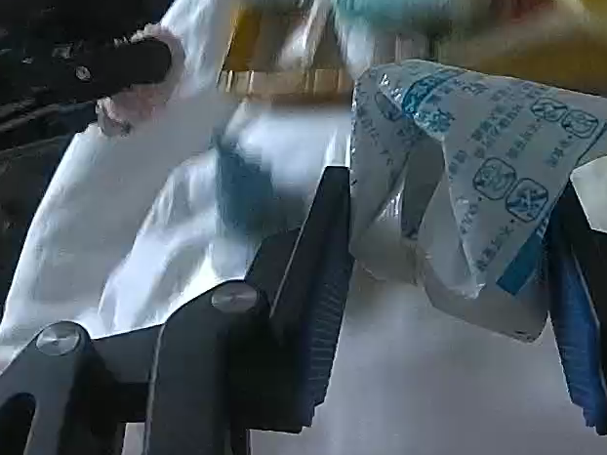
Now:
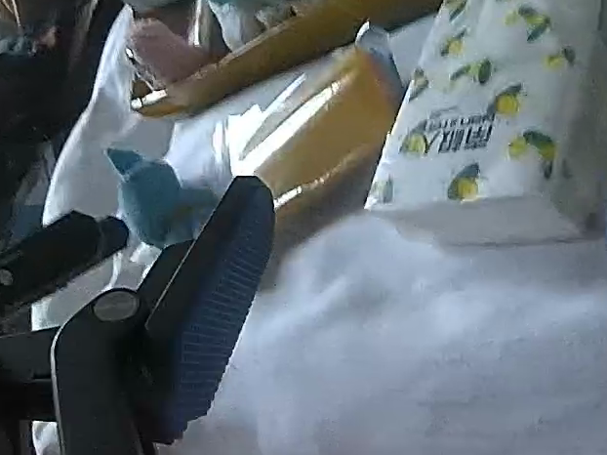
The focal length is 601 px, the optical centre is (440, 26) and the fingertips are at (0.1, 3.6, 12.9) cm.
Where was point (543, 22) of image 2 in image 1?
out of view
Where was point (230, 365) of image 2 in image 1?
[333, 367]
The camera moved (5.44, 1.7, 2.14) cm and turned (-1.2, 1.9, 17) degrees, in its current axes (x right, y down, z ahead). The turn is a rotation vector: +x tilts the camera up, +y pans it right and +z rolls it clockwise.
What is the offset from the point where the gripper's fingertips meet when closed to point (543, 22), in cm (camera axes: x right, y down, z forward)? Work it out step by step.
In image 1: out of view, so can't triangulate
Estimated depth ≈ 15.0 cm
Right of the camera = (x − centre x) × depth / focal length = (543 − 440) × 15.0 / 601 = 2.6 cm
Down from the camera = (y − centre y) × depth / focal length = (22 − 26) × 15.0 / 601 = -0.1 cm
From the fingertips = (right, down, depth) − fingertips = (2.6, -0.1, 15.0) − (0.1, 3.6, 12.9) = (2.5, -3.7, 2.1) cm
Between the fingers? no
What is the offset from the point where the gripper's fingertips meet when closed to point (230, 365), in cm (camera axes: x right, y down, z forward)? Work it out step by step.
In image 1: (333, 367)
Lens distortion: too large to triangulate
Estimated depth ≈ 17.6 cm
Right of the camera ≈ -7.3 cm
Down from the camera ≈ 11.8 cm
From the fingertips = (right, down, depth) − fingertips = (-7.3, 11.8, 17.6) − (0.1, 3.6, 12.9) = (-7.4, 8.2, 4.7) cm
Between the fingers? no
